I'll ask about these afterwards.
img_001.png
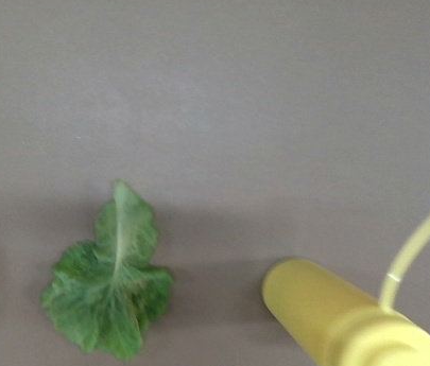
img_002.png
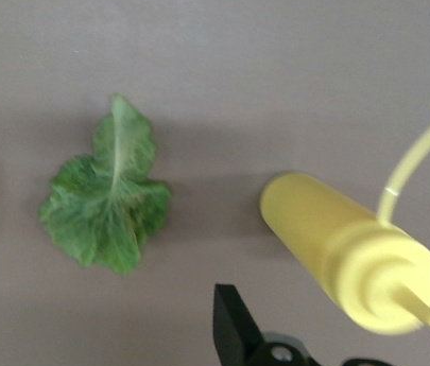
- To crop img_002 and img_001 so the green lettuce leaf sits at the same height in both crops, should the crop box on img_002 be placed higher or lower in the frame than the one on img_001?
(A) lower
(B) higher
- B
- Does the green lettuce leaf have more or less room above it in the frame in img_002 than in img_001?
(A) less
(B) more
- A
